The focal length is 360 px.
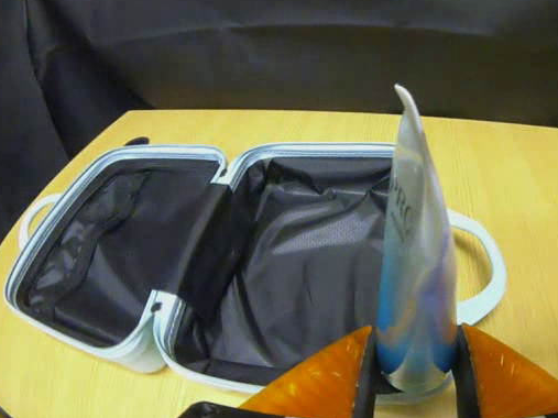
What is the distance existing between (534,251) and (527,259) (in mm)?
16

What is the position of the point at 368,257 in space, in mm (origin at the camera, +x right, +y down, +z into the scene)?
(82, 53, 321)

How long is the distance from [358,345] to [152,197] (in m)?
0.373

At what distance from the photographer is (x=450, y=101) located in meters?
0.503

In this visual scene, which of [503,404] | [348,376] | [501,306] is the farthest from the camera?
[501,306]

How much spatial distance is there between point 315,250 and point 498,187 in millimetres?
264

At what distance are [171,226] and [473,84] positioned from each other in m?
0.505

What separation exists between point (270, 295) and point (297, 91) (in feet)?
1.337

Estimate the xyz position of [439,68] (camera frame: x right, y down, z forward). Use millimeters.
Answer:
(239, -256, 467)

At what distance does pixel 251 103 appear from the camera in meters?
0.622

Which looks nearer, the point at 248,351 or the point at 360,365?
the point at 360,365

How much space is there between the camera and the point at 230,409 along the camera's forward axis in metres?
0.080

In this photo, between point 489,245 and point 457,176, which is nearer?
point 489,245

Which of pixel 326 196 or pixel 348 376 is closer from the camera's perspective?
pixel 348 376

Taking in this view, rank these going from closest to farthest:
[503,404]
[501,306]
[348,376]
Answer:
[503,404] → [348,376] → [501,306]

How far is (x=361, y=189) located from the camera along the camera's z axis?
394 millimetres

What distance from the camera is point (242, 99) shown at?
620mm

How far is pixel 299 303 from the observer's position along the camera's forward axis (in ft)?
1.014

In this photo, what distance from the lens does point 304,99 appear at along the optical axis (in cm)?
58.4

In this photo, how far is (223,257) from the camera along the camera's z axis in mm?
337

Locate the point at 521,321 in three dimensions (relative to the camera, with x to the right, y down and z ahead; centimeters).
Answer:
(21.4, 13.1, 25.6)

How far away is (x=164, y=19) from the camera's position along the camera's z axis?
538mm

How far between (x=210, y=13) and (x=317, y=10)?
7.54 inches
